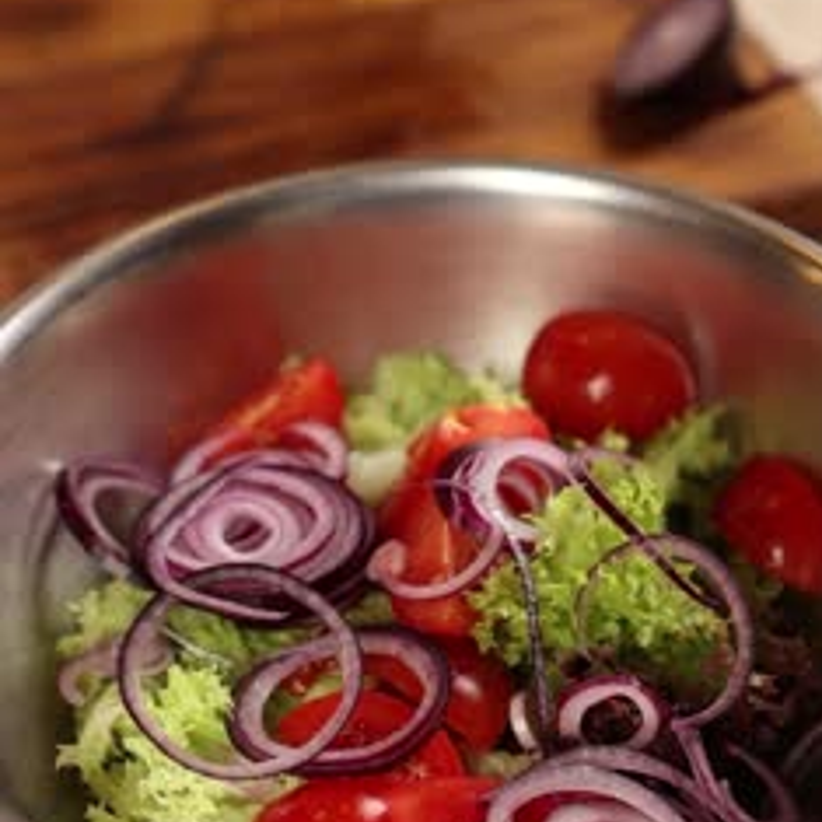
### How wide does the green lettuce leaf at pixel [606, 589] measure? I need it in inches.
2.3

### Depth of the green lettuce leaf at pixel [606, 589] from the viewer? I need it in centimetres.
77.6

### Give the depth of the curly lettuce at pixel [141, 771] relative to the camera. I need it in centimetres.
76.2

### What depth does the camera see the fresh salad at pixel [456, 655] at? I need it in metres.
0.799

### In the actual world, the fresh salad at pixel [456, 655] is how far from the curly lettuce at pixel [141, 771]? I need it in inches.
3.5

